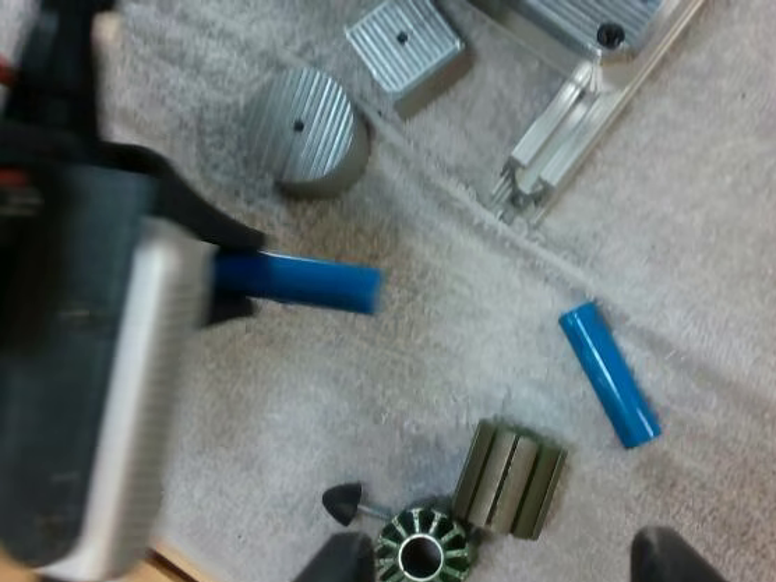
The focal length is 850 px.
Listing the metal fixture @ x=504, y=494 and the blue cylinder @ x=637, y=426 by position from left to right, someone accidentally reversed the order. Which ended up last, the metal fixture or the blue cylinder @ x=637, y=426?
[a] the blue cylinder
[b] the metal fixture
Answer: b
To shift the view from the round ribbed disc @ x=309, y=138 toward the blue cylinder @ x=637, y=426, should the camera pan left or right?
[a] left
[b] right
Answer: b
